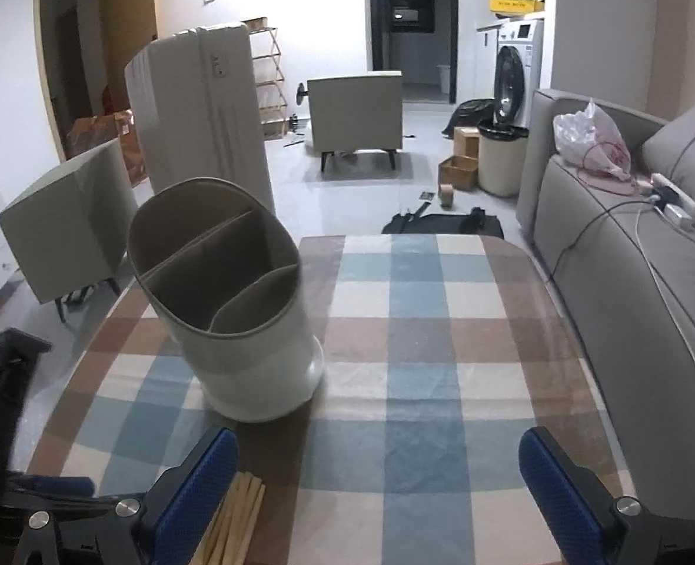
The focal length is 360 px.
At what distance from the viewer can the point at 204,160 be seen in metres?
0.882

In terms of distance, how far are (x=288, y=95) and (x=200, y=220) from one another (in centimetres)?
262.1

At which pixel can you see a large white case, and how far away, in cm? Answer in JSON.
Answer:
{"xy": [202, 113], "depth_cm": 80.9}

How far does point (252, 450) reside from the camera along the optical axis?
0.849ft

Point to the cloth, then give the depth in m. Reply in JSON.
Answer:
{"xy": [431, 378], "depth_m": 0.302}

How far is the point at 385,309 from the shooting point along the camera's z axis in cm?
37.9

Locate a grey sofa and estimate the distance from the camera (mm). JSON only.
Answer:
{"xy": [667, 283], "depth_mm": 386}

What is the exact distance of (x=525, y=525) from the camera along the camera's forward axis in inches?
7.31

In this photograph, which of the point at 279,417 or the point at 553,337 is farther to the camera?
the point at 553,337

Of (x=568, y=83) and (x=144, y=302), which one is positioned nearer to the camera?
(x=144, y=302)

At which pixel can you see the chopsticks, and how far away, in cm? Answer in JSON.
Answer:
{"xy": [222, 554], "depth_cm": 18.8}

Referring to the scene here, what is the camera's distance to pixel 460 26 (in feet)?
8.030

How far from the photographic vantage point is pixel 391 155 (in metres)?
1.663

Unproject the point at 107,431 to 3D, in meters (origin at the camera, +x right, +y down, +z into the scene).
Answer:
(-0.240, 0.134, 0.276)

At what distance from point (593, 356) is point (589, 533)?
2.371ft

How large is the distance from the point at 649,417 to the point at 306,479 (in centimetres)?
51.2

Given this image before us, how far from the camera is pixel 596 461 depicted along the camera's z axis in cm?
21.1

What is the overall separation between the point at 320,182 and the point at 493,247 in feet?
4.171

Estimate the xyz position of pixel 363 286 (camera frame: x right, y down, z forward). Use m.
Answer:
(0.019, 0.004, 0.414)

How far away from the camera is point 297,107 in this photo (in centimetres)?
247.6

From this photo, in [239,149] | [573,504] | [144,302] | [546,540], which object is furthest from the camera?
[239,149]

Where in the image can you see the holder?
(231, 301)
